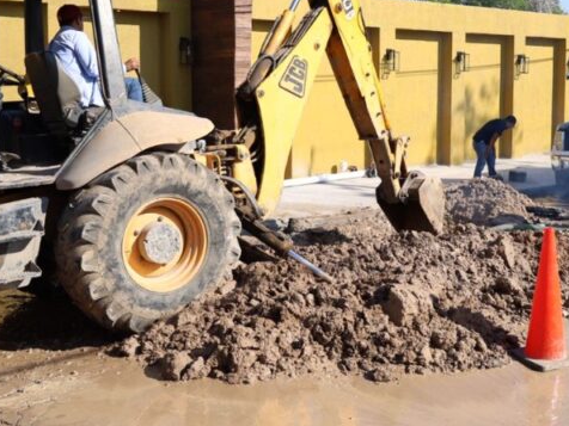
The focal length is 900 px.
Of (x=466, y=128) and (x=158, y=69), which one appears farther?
(x=466, y=128)

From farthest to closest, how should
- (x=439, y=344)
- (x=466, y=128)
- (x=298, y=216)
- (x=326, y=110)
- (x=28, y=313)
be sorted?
(x=466, y=128)
(x=326, y=110)
(x=298, y=216)
(x=28, y=313)
(x=439, y=344)

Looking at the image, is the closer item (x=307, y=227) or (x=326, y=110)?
(x=307, y=227)

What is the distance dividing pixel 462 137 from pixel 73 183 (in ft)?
47.2

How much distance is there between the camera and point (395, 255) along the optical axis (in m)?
7.34

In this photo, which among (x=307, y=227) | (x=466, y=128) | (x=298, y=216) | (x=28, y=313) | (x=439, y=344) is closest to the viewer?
(x=439, y=344)

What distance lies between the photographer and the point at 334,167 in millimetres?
16383

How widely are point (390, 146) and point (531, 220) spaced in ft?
9.97

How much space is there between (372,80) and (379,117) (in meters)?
0.34

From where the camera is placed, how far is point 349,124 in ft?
54.8

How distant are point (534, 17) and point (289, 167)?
8703 mm

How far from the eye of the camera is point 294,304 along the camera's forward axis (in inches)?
249

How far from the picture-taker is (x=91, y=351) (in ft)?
20.5

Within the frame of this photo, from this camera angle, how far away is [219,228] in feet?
20.7

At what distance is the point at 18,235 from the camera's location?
5.76m

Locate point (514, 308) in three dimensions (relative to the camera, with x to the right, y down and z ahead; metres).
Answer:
(1.75, 0.73, 6.79)

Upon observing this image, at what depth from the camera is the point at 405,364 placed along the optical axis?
5825 mm

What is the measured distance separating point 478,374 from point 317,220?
5.19 m

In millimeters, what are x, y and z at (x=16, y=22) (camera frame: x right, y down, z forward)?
(-2074, -1488, 7040)

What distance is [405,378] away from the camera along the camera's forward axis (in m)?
5.68

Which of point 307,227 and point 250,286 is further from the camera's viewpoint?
point 307,227

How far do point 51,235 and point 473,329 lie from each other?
298cm

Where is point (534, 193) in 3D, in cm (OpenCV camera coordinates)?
(406, -31, 1431)
